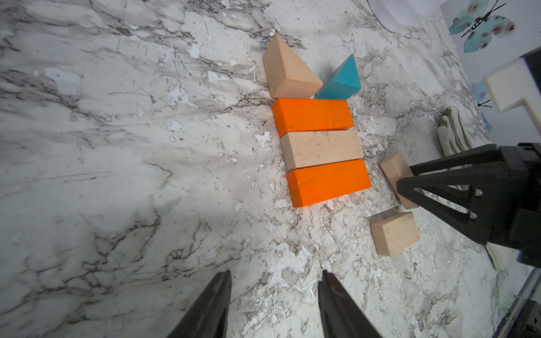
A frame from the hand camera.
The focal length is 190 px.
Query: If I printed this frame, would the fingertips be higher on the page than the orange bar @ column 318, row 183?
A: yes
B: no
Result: B
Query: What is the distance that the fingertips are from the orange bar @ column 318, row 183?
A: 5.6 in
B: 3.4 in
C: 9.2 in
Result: B
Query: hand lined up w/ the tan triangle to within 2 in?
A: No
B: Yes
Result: A
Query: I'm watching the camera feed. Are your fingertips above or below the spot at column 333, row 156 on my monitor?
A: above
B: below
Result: B
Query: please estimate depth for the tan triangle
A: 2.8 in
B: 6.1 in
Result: B
